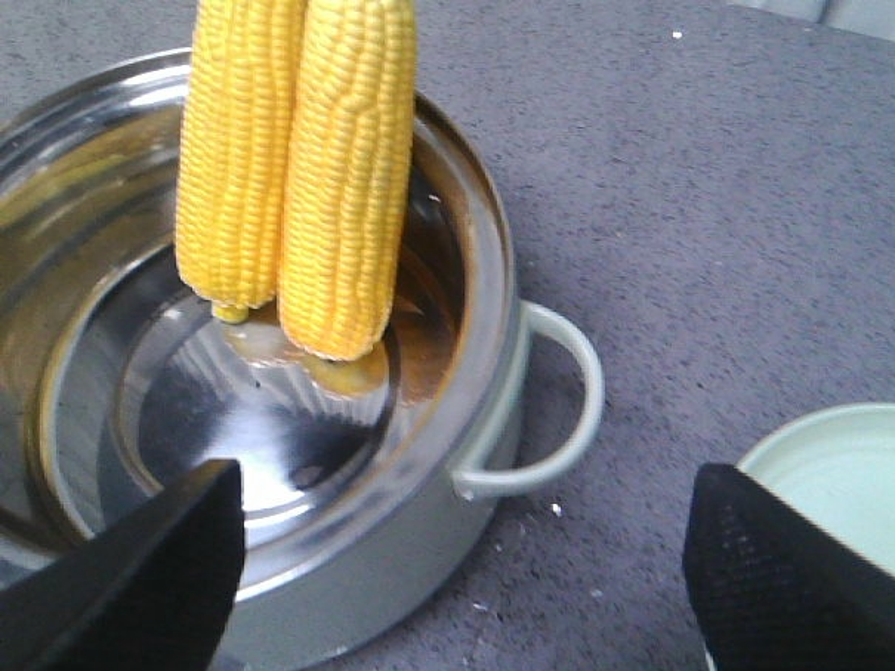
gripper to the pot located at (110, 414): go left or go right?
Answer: left
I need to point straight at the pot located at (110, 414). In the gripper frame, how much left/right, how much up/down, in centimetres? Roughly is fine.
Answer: left by 17 and down by 9
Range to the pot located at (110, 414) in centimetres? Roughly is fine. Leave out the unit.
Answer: 34
